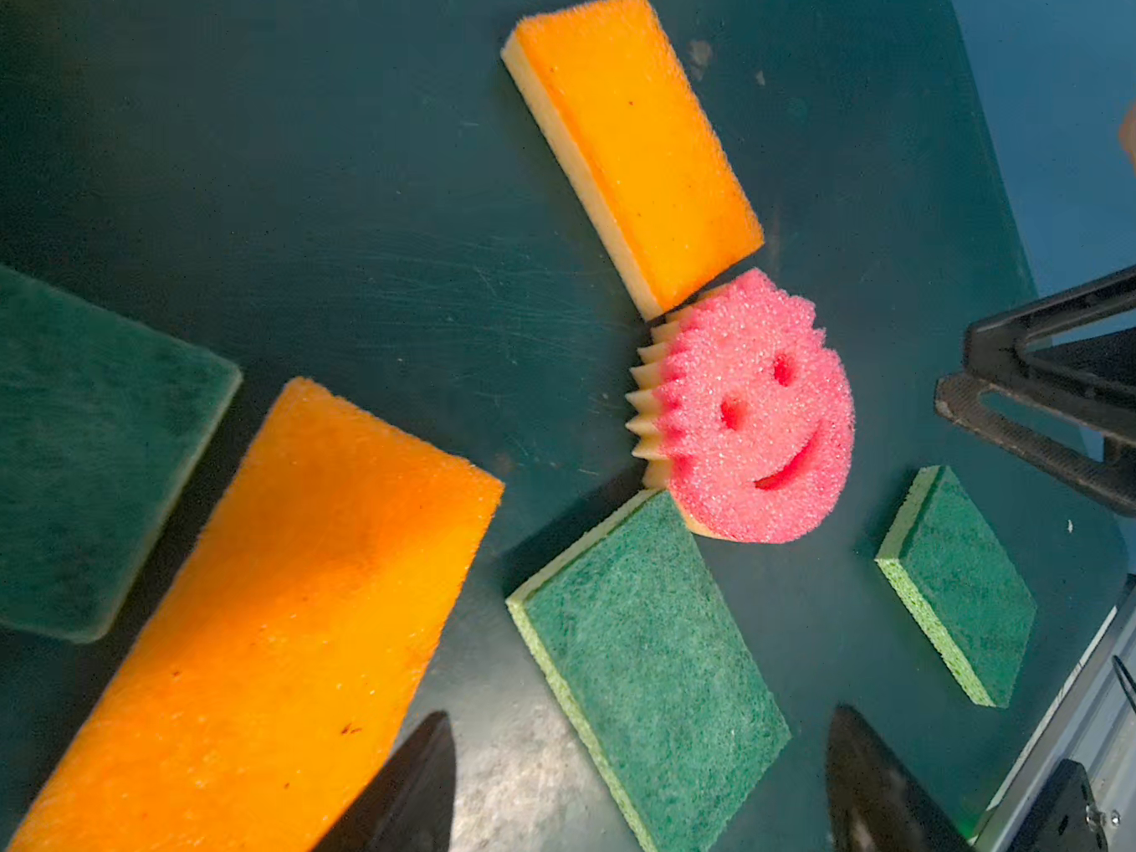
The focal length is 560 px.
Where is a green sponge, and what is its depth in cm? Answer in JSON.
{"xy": [626, 624], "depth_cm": 20.5}
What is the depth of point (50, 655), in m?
0.140
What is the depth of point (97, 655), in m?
0.144
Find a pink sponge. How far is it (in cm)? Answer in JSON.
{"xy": [743, 397], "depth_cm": 22.7}
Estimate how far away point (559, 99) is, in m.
0.217
